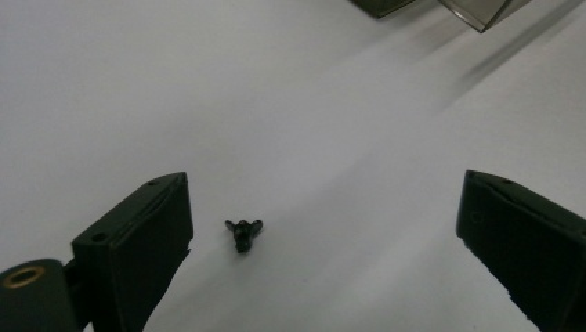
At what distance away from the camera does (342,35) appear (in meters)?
0.210

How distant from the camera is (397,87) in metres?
0.189

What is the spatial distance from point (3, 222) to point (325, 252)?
0.145m

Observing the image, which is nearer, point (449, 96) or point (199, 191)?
point (199, 191)

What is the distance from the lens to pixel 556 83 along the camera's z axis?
0.200 metres

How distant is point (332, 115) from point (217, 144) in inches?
2.64

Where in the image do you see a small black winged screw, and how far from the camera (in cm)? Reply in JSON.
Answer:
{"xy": [242, 230], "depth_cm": 13.1}

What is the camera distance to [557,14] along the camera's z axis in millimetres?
240

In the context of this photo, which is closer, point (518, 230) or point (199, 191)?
point (518, 230)

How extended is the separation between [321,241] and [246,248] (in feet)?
0.111

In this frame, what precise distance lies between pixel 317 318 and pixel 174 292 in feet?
0.195

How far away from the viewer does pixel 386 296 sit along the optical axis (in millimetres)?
128

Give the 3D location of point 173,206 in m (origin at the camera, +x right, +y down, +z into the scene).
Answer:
(-0.032, 0.011, 0.079)

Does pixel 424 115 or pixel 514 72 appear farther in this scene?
pixel 514 72

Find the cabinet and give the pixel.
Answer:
[476,10]

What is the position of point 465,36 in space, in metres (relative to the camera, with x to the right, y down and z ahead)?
(0.126, -0.095, 0.219)

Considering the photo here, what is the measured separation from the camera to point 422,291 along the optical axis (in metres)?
0.130

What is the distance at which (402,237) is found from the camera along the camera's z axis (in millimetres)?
141

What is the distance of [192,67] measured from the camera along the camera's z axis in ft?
0.612
